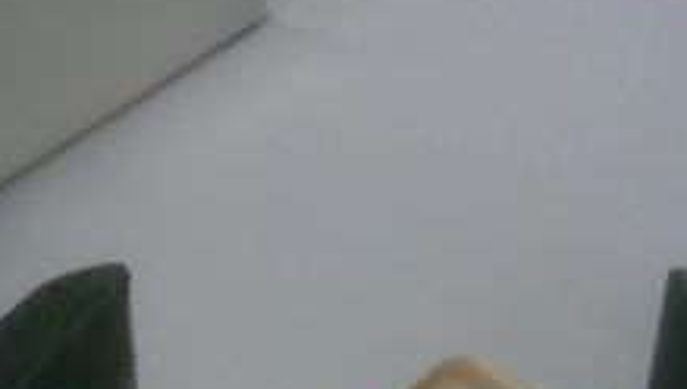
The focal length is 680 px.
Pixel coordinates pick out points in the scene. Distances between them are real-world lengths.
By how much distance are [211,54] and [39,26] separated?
0.108 meters

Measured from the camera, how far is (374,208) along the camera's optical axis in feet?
0.967

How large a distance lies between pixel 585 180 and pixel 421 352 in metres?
0.104

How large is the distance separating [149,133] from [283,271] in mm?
146

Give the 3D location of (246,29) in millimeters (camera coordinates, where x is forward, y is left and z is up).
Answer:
(441, 62, 103)

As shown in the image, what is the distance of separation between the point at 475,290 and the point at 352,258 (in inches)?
2.06

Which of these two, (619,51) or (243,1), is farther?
(243,1)

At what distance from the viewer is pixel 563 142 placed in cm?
30.0

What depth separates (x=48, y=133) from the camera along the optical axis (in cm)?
37.3

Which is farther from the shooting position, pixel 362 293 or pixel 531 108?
pixel 531 108

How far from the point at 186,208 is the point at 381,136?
0.099m

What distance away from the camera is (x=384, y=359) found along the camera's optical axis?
23.5 cm

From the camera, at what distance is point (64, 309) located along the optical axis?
0.079 m

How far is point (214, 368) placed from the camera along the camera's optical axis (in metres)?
0.248

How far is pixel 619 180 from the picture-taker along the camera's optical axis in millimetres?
275

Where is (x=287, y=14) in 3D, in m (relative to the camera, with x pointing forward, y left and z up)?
(0.449, 0.037, 0.115)

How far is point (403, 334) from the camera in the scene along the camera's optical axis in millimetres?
241

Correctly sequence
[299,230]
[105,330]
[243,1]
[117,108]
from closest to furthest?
[105,330] < [299,230] < [117,108] < [243,1]

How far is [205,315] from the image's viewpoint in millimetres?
269

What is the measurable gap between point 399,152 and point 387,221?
0.150ft

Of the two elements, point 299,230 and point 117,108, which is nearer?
point 299,230

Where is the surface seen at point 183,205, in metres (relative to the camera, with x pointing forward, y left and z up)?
(0.324, 0.076, -0.006)

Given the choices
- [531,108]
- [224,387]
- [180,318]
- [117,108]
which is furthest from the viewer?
[117,108]
